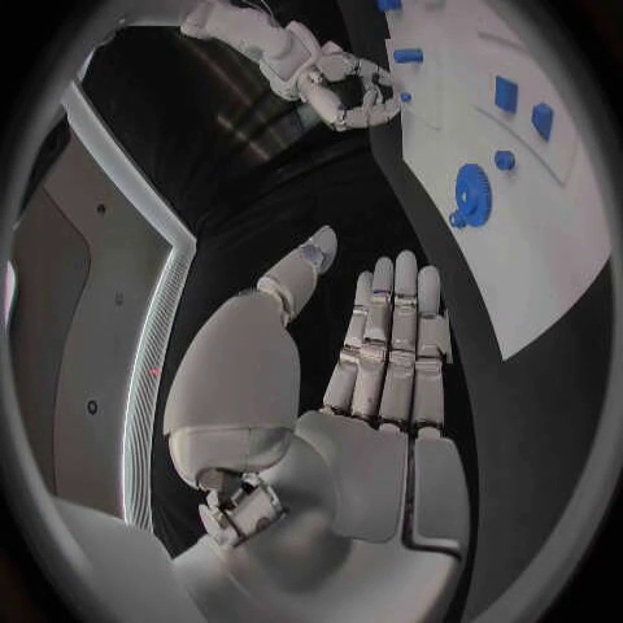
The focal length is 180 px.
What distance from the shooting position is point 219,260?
118.9 centimetres

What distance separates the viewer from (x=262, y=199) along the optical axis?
4.192 feet

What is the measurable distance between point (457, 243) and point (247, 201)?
153.8 centimetres

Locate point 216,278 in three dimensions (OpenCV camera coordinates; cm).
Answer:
(-68.1, -18.4, 111.8)

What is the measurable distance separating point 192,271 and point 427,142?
1696 millimetres

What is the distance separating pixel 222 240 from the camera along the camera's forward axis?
1292 mm

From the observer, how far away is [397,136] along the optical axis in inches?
11.75

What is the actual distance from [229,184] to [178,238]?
693 millimetres

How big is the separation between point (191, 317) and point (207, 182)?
36.40 inches

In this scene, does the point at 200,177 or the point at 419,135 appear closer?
the point at 419,135

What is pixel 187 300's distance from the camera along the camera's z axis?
1.196 metres

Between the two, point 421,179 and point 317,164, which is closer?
point 421,179

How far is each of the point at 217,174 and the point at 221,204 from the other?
0.286 metres

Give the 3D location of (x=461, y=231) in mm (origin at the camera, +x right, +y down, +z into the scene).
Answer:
(209, -90, 187)

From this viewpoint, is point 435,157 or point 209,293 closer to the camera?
point 435,157

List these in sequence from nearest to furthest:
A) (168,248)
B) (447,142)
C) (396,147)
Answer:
(447,142) → (396,147) → (168,248)

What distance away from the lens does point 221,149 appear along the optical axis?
98.4 cm

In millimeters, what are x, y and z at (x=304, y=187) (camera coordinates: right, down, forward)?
(-64, -687, 1112)

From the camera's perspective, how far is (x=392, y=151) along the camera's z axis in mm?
367

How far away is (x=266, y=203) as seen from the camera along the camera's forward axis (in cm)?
122.8

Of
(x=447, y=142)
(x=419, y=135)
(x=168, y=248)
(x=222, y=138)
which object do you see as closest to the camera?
(x=447, y=142)

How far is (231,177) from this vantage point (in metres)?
1.210

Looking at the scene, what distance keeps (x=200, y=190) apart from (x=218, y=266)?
27.03 inches
